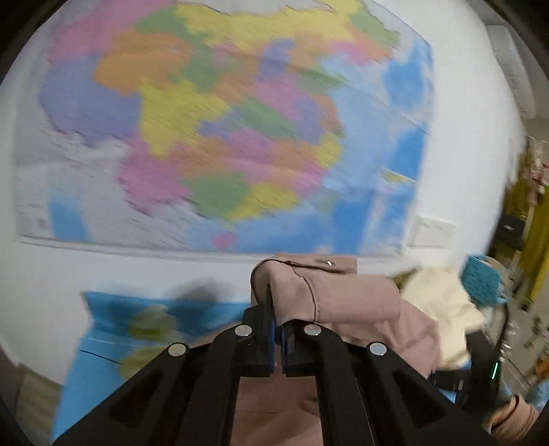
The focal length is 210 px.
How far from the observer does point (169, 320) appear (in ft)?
1.104

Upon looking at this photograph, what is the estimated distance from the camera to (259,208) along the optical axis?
1.095 ft

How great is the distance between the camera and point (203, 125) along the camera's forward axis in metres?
0.263

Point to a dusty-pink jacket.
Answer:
(329, 295)

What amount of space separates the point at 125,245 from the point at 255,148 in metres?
0.263

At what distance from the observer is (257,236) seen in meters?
0.350

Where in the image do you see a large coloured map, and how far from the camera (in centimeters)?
(223, 130), 27.4 centimeters

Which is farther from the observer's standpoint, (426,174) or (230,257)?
(426,174)

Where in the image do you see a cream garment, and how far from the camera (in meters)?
[443, 309], 0.333 meters

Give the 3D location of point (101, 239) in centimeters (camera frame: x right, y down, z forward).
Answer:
(-29.2, 0.2, 27.3)

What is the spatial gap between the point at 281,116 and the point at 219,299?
0.330m

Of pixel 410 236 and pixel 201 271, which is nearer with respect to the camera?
pixel 201 271

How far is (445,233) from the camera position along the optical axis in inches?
20.50

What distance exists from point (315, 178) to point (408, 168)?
246mm

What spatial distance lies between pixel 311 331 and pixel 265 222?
275mm

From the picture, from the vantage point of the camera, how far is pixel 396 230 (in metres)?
0.447

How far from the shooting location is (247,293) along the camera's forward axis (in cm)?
38.4

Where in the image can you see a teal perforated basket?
(484, 281)

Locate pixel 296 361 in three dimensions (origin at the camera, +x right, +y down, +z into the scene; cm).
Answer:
(0.8, 4.4, 6.8)

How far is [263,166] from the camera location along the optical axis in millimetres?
311

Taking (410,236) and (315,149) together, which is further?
(410,236)
